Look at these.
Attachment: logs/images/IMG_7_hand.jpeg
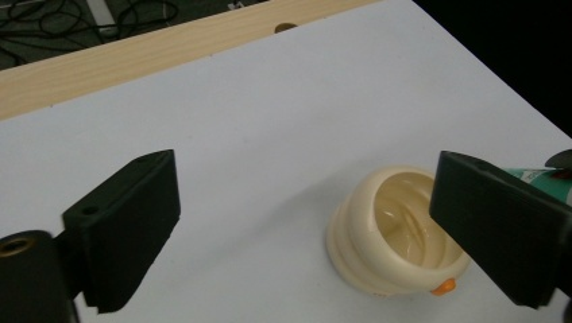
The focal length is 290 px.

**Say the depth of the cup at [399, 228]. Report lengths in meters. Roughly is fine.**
Approximately 0.32 m.

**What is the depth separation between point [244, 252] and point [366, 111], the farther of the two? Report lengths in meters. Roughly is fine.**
Just about 0.11 m.

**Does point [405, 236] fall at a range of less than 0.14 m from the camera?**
nope

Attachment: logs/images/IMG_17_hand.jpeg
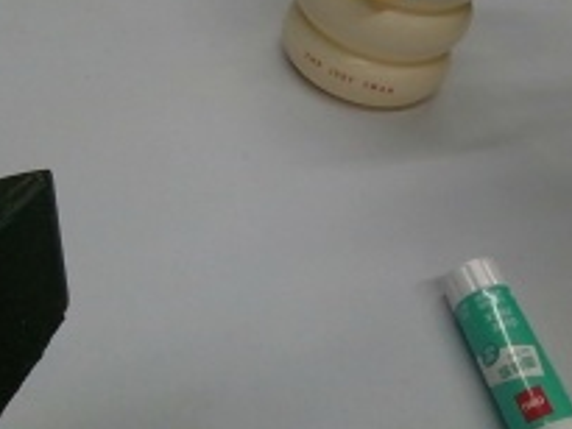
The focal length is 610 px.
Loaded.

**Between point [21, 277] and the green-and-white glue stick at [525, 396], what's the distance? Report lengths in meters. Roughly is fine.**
That's roughly 0.19 m.

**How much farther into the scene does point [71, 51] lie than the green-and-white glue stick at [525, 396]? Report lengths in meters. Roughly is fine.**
About 0.11 m further away.

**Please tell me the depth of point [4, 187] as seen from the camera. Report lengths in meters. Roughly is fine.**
It's about 0.08 m away.

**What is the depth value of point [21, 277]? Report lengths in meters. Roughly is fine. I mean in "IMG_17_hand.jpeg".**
Its depth is about 0.08 m.

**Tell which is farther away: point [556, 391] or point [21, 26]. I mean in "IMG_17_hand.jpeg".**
Probably point [21, 26].

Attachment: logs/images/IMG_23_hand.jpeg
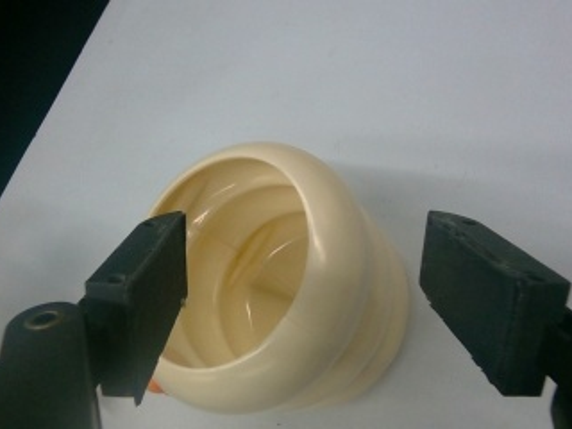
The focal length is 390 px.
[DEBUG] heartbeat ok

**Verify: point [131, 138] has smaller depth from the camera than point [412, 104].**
nope

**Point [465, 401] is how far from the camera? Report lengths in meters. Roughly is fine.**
Point [465, 401] sits about 0.17 m away.

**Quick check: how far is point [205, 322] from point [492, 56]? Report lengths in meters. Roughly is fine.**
That's roughly 0.21 m.

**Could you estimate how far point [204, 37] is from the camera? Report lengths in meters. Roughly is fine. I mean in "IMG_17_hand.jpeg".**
It's 0.36 m away.

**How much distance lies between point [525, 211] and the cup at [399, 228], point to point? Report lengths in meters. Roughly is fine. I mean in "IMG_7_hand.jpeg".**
I'd say 0.27 m.

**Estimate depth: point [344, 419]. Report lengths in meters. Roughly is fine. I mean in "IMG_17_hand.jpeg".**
Around 0.22 m.

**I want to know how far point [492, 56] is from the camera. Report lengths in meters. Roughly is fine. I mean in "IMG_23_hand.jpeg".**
0.22 m or so.

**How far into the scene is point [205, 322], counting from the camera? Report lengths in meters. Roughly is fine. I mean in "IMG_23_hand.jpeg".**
Point [205, 322] sits about 0.18 m away.

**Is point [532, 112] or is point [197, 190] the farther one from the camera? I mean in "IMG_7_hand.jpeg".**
Point [532, 112], I'd say.

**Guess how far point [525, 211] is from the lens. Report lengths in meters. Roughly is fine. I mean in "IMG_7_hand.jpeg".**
That's 0.07 m.

